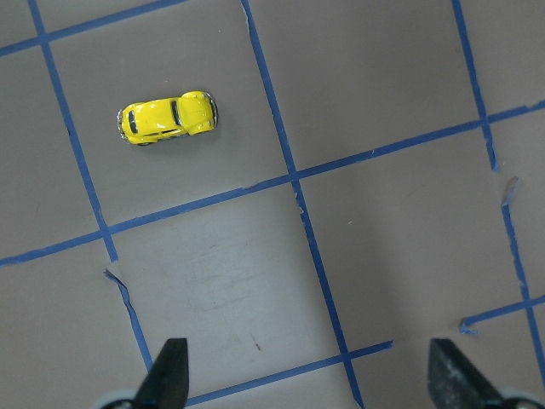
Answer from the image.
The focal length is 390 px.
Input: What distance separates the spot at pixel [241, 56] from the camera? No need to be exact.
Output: 47 cm
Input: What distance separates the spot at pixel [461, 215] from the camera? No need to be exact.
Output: 49 cm
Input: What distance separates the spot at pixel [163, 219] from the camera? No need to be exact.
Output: 48 cm
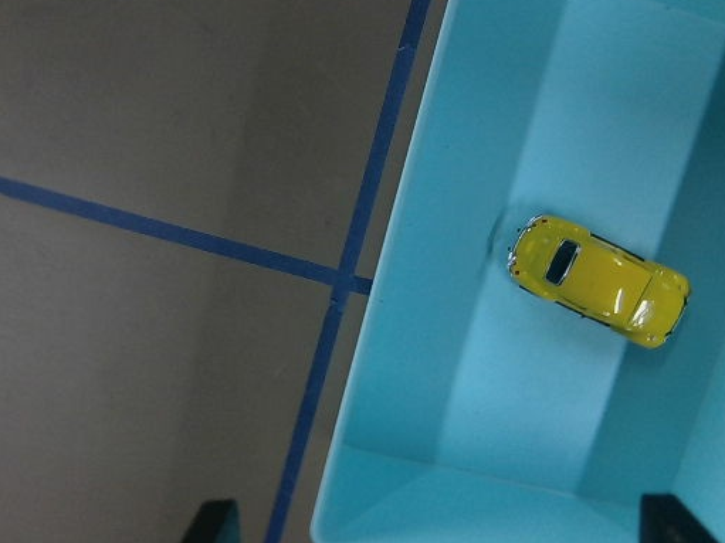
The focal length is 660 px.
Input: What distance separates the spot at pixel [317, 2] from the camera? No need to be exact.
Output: 36 cm
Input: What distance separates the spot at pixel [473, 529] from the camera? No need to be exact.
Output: 35 cm
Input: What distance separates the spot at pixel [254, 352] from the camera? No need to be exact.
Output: 40 cm
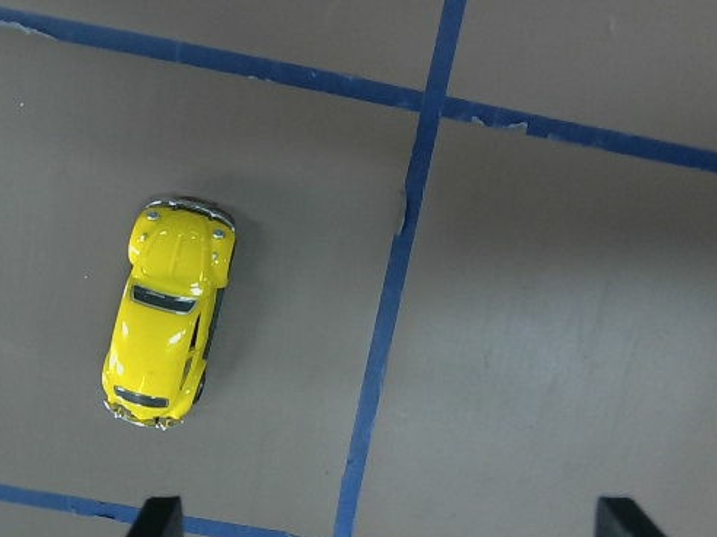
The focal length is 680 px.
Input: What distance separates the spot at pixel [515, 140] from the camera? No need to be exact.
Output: 33 cm
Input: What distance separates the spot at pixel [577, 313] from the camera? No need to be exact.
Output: 35 cm
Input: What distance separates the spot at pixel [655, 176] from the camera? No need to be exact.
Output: 33 cm
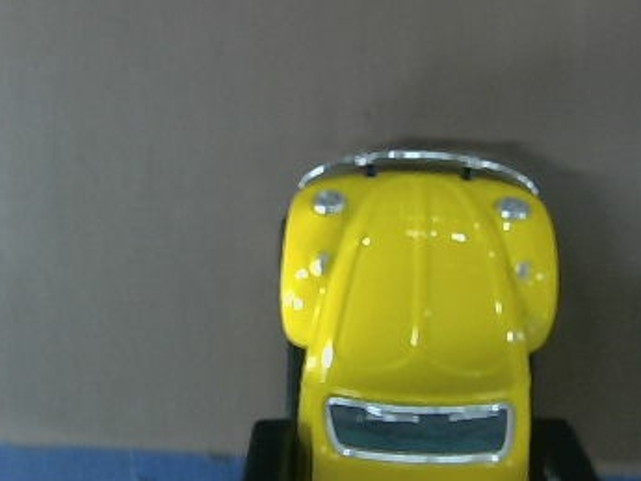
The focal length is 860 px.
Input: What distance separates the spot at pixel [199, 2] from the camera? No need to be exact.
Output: 16 cm
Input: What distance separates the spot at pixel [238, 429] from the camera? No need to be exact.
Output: 18 cm
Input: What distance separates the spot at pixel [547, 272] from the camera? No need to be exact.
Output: 15 cm
